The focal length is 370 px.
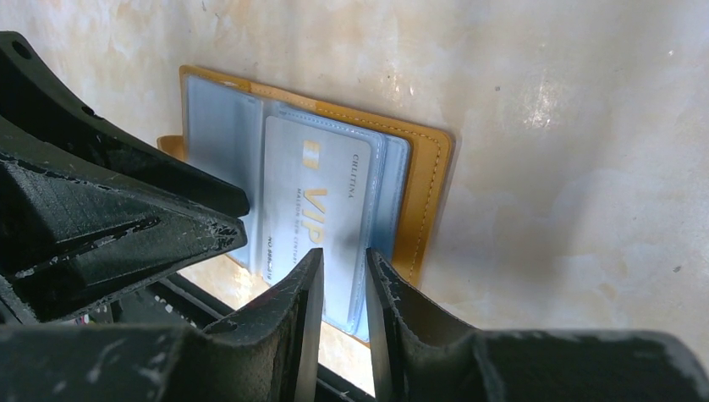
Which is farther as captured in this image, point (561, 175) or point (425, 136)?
point (425, 136)

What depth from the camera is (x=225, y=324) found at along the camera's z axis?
0.073 metres

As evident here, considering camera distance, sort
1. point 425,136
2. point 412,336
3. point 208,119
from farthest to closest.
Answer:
point 208,119 → point 425,136 → point 412,336

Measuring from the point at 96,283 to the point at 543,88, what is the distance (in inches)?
7.02

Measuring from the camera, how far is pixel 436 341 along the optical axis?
6.3cm

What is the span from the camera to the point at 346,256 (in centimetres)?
15.4

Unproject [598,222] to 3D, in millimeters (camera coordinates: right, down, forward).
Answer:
(72, 6, 106)

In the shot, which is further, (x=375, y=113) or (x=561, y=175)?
(x=375, y=113)

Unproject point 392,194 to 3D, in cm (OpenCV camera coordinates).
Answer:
(1.4, -0.2, 13.6)

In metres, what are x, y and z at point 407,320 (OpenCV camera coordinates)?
(0.011, 0.025, 0.077)

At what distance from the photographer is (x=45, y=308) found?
0.136 meters

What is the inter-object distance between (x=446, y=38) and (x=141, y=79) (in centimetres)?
20.9

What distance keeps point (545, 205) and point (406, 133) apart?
5.2 cm

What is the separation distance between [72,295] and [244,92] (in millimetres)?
111

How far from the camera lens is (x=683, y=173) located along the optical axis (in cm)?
9.3

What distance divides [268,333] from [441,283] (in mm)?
92

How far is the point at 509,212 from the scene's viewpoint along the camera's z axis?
0.121m

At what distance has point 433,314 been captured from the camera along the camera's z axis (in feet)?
0.265

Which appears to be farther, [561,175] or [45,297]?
[45,297]

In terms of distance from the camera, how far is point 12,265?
127mm

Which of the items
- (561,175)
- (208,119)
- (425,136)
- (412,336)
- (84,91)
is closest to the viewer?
(412,336)

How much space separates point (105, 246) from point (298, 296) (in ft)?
0.324

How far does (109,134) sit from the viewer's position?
158 millimetres
